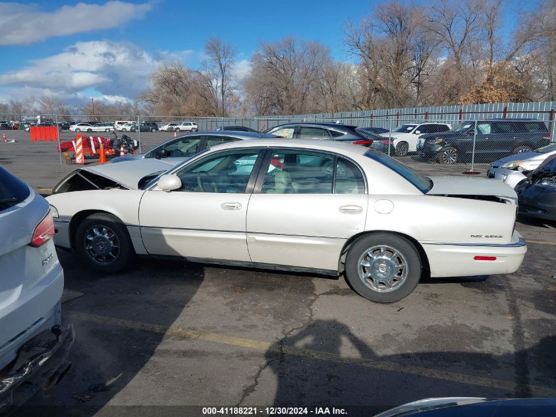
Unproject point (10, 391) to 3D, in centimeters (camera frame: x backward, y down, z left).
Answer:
(-227, 91, 133)

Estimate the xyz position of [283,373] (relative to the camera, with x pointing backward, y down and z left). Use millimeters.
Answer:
(-3358, 1215, -41)

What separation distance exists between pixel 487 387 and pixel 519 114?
24250 mm

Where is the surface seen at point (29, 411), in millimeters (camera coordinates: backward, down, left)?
(-2952, 1316, 1613)

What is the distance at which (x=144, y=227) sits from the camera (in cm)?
495

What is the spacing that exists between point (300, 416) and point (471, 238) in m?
2.37

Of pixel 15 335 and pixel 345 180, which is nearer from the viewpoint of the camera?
pixel 15 335

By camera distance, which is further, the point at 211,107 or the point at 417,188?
the point at 211,107

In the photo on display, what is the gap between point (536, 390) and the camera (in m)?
3.13

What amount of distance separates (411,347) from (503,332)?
929 mm

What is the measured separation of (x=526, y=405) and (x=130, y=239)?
421cm

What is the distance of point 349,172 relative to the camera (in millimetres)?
4563

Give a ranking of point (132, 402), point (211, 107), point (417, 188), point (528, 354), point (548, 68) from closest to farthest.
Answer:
point (132, 402) → point (528, 354) → point (417, 188) → point (548, 68) → point (211, 107)

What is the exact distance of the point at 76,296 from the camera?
14.8ft

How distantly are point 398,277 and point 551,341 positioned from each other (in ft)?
4.43

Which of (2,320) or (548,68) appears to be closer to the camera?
(2,320)

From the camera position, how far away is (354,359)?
355cm

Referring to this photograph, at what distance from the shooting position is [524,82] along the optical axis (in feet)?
114

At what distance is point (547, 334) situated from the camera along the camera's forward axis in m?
3.95

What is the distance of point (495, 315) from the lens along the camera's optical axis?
4349mm

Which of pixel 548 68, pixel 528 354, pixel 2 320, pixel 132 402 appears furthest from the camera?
pixel 548 68

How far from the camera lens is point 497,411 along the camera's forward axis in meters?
1.82

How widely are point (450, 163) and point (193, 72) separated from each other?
58663 mm
